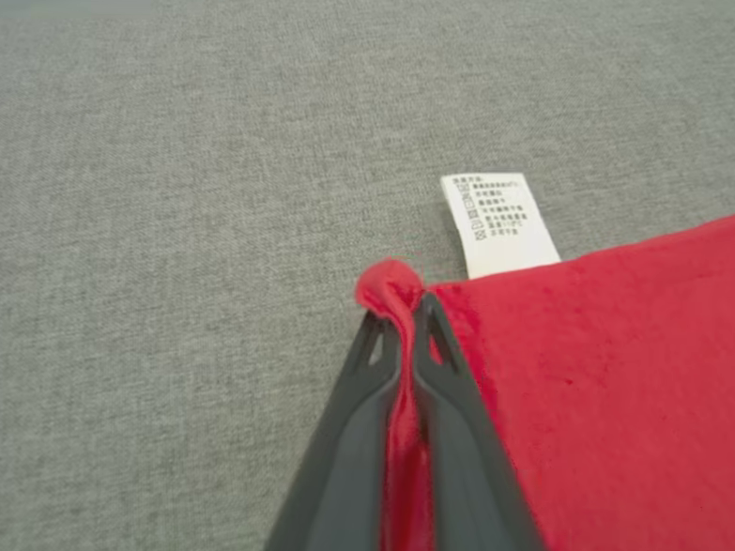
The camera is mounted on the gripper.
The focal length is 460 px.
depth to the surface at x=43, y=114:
167 millimeters.
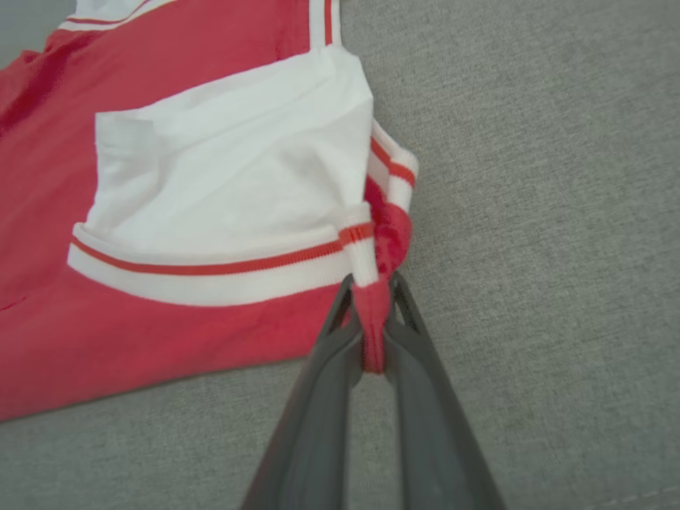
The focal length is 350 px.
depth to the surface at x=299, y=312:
123 millimeters.
